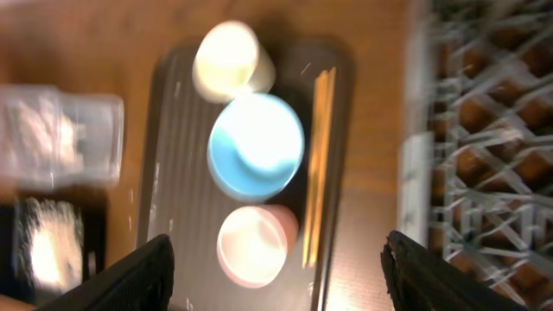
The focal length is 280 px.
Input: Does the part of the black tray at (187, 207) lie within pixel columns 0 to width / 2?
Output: yes
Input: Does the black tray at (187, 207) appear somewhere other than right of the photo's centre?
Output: yes
